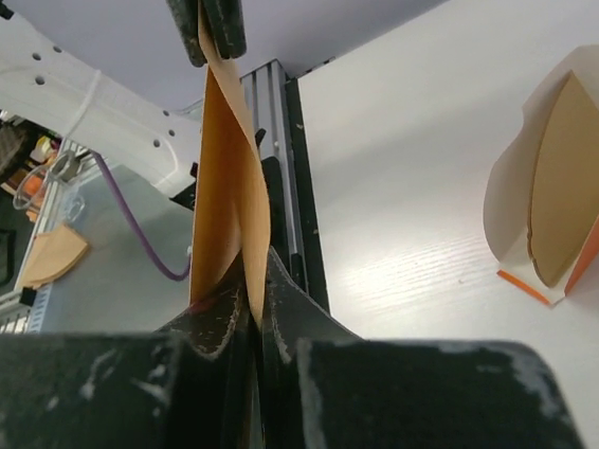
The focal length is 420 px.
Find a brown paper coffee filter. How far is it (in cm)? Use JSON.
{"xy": [570, 171], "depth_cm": 29.7}
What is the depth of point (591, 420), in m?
0.275
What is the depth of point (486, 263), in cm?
35.9
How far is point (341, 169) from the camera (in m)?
0.501
